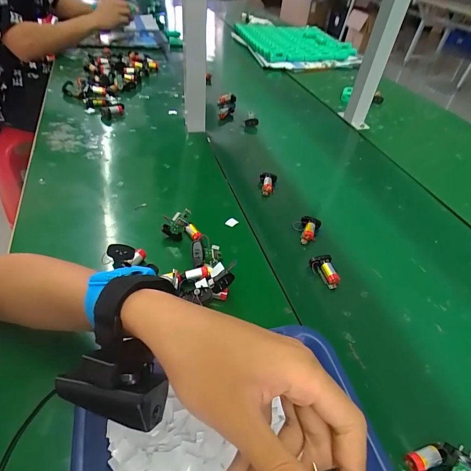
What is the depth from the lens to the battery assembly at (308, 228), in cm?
52.5
